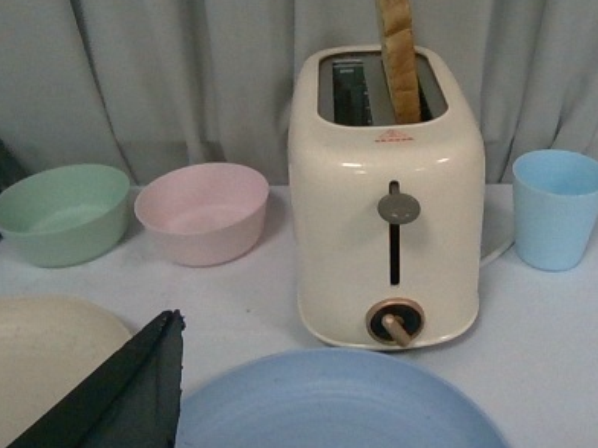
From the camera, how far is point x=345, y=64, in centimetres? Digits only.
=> 50.7
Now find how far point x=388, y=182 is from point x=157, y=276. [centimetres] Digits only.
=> 25.8
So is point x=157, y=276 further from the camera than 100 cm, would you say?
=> No
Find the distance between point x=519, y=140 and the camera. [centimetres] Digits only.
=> 57.4
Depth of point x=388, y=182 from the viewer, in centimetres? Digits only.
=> 35.8
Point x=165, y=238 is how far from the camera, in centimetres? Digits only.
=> 52.4
